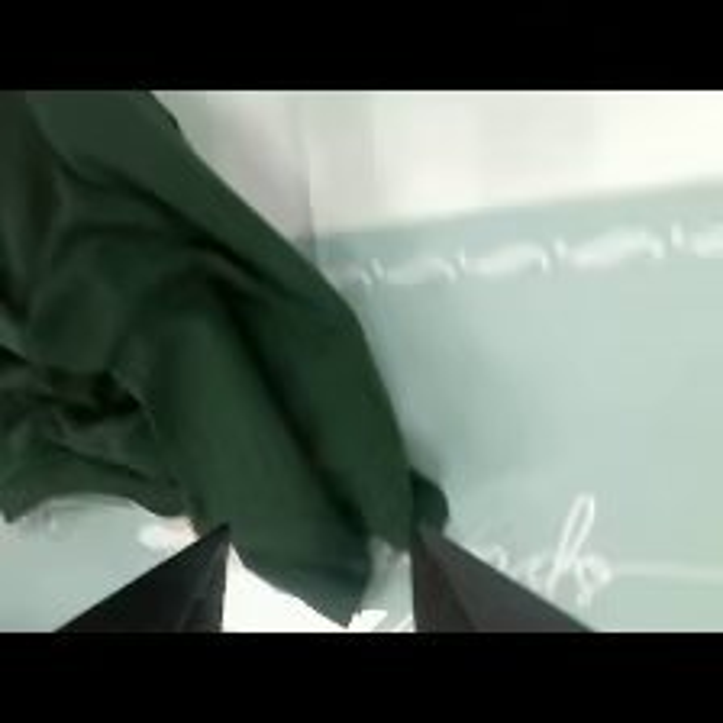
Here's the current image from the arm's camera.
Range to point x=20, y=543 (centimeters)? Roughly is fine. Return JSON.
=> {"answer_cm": 48}
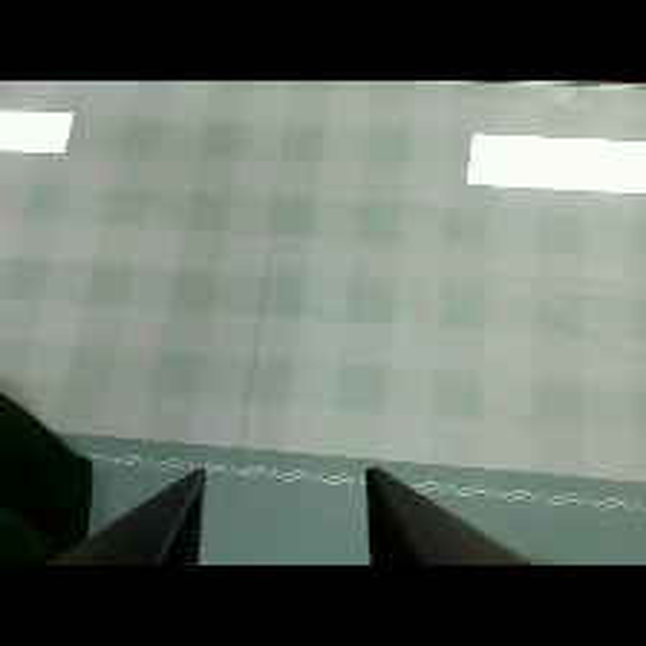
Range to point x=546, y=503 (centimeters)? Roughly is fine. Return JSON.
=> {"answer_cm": 51}
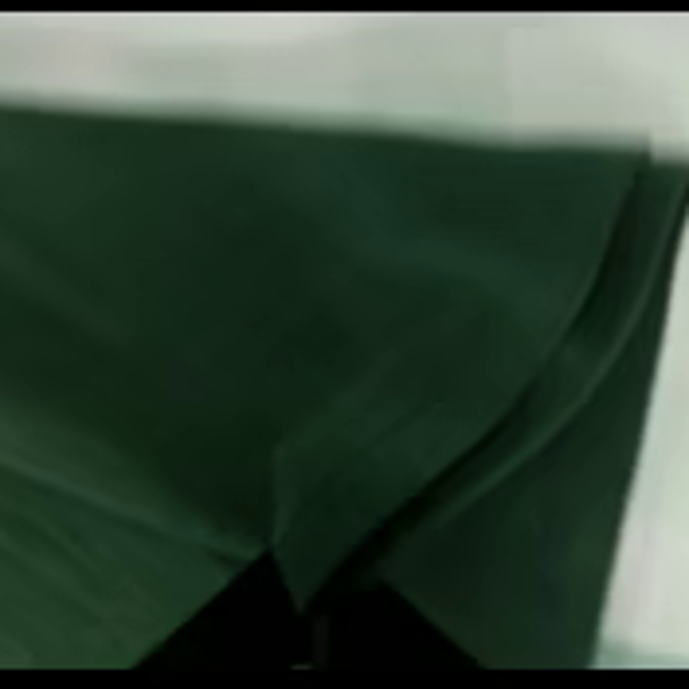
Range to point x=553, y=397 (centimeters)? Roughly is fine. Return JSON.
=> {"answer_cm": 23}
